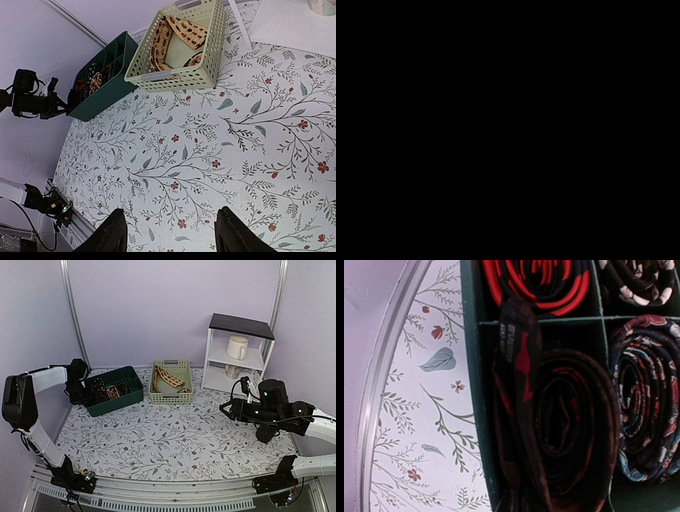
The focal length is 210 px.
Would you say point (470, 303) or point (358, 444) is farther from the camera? point (358, 444)
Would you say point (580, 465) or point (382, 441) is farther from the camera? point (382, 441)
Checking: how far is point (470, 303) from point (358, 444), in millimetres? 210 mm
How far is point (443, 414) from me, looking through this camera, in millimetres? 174 mm
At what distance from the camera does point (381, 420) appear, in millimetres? 178 mm
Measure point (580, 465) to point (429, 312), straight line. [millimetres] 166 mm
